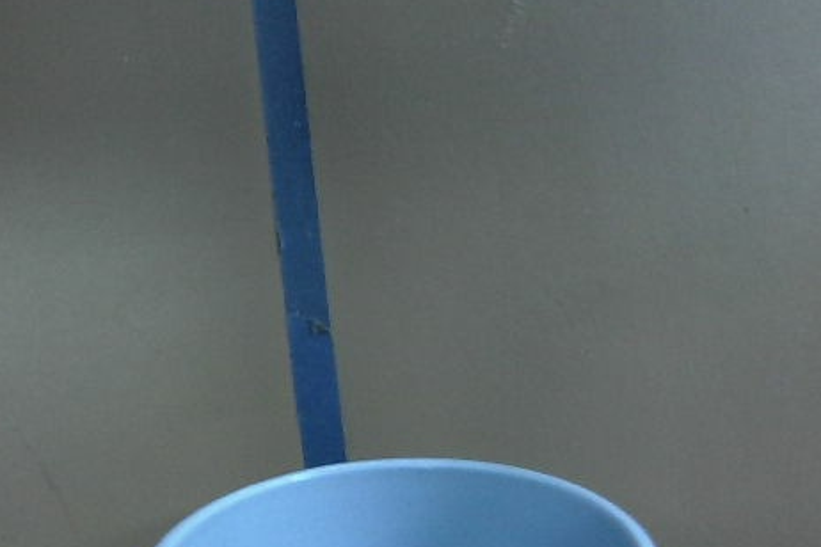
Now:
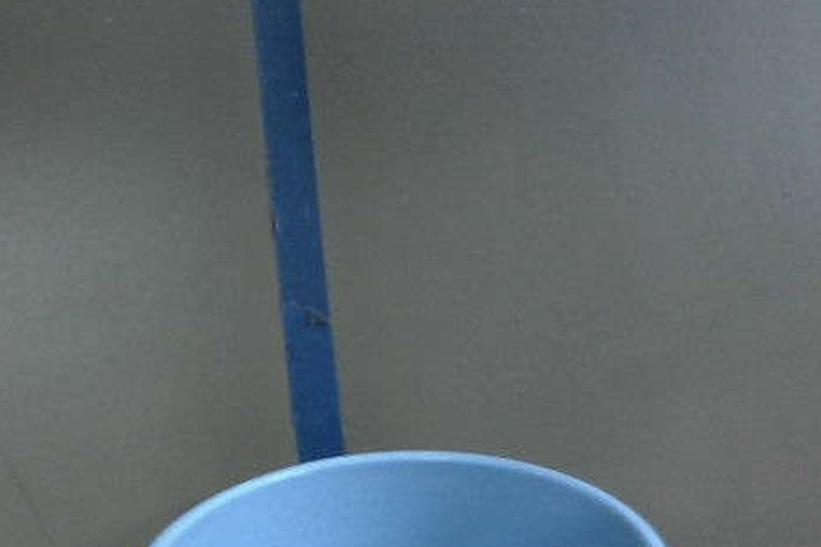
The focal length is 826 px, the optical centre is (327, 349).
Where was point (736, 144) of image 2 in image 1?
[701, 164]
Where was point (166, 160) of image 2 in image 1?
[180, 185]
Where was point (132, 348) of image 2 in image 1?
[150, 357]
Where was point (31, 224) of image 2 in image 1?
[57, 244]
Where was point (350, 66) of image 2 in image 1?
[347, 97]
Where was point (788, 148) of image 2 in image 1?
[748, 167]
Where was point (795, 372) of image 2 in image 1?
[758, 371]
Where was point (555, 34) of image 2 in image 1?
[533, 66]
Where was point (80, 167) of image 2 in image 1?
[102, 192]
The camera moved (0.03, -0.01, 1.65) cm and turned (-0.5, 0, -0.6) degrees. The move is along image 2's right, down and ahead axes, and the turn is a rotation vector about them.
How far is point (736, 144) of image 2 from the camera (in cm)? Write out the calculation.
Same point in image 1: (701, 164)
Lens distortion: small
Without the rotation = (701, 164) rotated by (0.5, 0, 0.6) degrees = (704, 160)
Parallax in x = 704 − 736 = -32 px
Pixels from centre = 704 − 327 = 377 px
Depth = (focal length × move right − pixels from centre × move ahead) ÷ parallax = (826 × 0.03 − 377 × 1.65) ÷ (-32) = (24.78 − 622.05) ÷ (-32) = -597.27 ÷ (-32) = 18.7 cm
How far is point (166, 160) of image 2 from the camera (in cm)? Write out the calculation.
Same point in image 1: (180, 185)
Lens distortion: small
Without the rotation = (180, 185) rotated by (0.5, 0, 0.6) degrees = (182, 176)
Parallax in x = 182 − 166 = 16 px
Pixels from centre = 182 − 327 = -145 px
Depth = (focal length × move right − pixels from centre × move ahead) ÷ parallax = (826 × 0.03 − (-145) × 1.65) ÷ 16 = (24.78 − (-239.25)) ÷ 16 = 264.03 ÷ 16 = 16.5 cm
